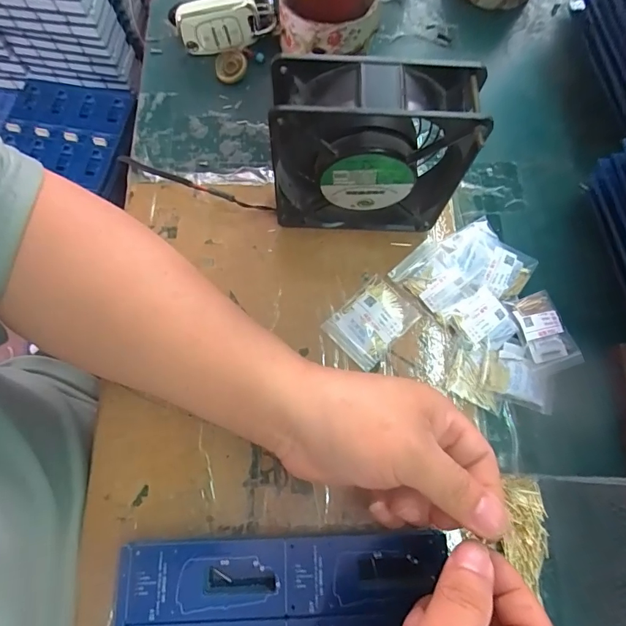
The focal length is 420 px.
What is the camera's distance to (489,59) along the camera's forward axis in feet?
1.292

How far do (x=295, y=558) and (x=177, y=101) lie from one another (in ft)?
1.188

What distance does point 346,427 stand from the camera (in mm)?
203

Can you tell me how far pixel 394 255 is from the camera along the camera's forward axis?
32.1 cm

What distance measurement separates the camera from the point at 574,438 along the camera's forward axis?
294 mm

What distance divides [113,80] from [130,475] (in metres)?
0.680

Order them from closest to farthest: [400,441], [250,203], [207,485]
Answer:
[400,441] → [207,485] → [250,203]

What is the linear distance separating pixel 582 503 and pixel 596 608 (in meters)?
0.056

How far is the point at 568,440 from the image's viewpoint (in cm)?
29.3

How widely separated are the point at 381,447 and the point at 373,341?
0.368 feet

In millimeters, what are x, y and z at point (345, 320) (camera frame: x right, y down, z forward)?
(23, 5, 302)

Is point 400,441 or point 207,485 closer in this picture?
point 400,441

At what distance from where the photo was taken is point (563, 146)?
14.34 inches

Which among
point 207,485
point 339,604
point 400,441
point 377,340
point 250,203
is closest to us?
point 400,441

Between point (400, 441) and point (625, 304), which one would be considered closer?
point (400, 441)

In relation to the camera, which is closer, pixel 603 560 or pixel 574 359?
pixel 603 560

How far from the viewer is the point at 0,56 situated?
0.654 m

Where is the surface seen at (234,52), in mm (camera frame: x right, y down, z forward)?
(-67, -224, 360)

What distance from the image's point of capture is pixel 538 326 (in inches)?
11.90

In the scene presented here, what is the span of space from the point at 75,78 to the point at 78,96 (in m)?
0.143

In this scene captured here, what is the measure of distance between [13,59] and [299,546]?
823mm

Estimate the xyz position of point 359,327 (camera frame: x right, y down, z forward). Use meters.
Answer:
(0.033, 0.010, 0.300)

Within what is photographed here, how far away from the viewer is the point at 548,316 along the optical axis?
1.013ft
